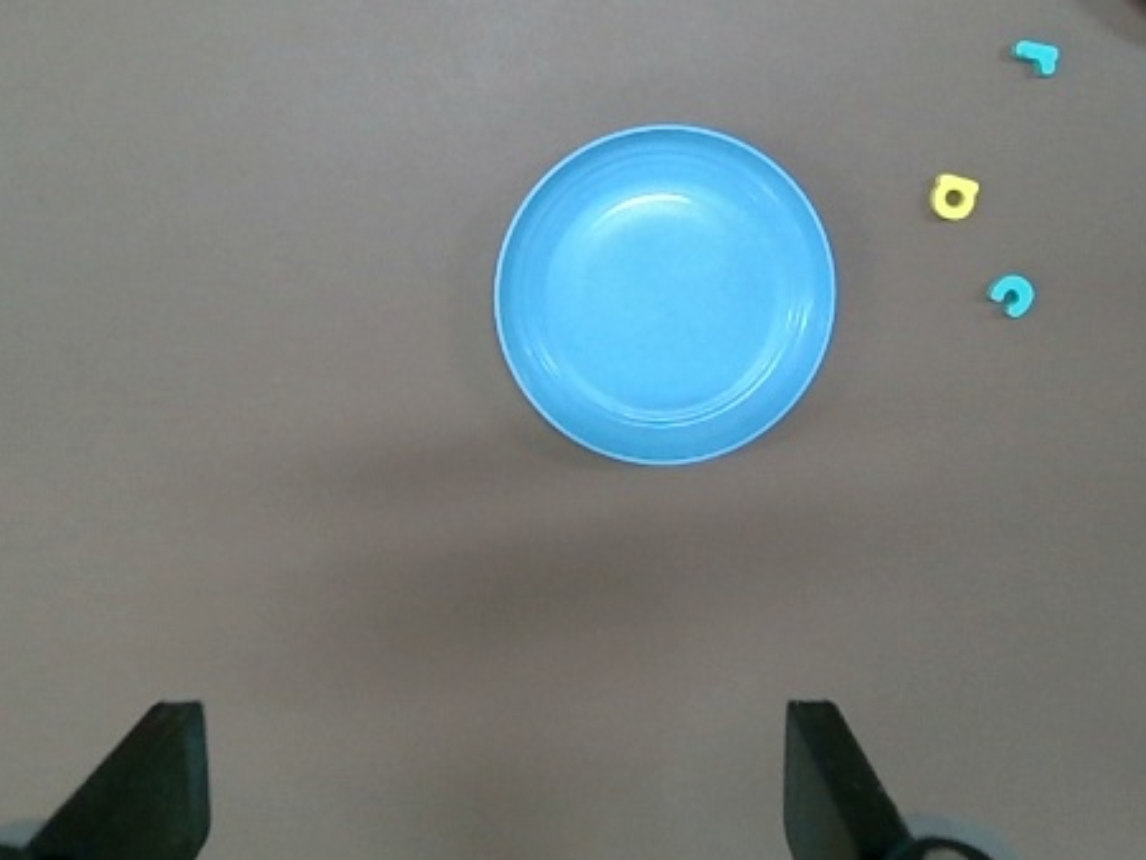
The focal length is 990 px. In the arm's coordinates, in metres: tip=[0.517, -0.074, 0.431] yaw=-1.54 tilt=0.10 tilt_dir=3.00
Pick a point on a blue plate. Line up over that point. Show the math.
Blue plate: at (668, 265)
Spot straight below the gripper: (555, 322)
Offset right in the image ≈ 0.067 m
Offset up in the image ≈ 0.032 m
Image right, in the arm's axes = (cos(yaw), sin(yaw)) = (cos(-1.54), sin(-1.54)) = (0.031, -1.000)
Image up, in the arm's axes = (-sin(yaw), cos(yaw)) = (1.000, 0.031)
Move = offset right × image right + offset up × image up = 0.067 × (0.031, -1.000) + 0.032 × (1.000, 0.031) = (0.034, -0.066) m
Goal = tip + move = (0.517, -0.074) + (0.034, -0.066) = (0.551, -0.140) m
Length of the move = √(0.034² + (-0.066)²) = 0.074 m
Already lined up (within 0.02 m)? 0.074 ≥ 0.02, so no
